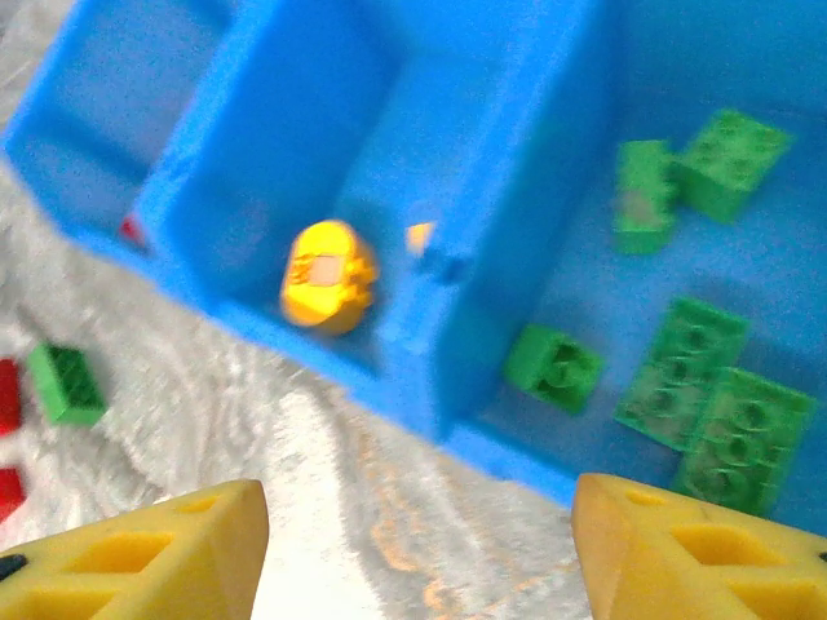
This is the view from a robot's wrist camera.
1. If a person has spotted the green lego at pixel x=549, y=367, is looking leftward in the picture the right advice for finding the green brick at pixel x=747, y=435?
no
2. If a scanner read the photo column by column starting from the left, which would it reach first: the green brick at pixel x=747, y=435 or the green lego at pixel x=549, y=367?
the green lego
